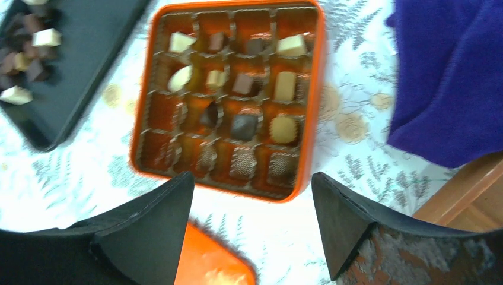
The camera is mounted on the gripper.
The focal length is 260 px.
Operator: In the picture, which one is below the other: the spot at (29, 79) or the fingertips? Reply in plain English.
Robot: In the picture, the fingertips are below the spot at (29, 79).
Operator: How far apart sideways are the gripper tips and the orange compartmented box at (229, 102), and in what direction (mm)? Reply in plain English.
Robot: 24mm left to line up with the orange compartmented box at (229, 102).
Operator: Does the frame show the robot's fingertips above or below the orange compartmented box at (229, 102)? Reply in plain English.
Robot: The robot's fingertips appear below the orange compartmented box at (229, 102) in the frame.
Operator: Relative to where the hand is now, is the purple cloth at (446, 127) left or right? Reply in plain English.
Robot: Right, that's it.
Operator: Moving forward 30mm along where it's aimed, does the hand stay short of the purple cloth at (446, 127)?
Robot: yes
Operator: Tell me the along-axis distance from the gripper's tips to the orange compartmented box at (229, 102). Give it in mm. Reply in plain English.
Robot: Around 121mm forward.
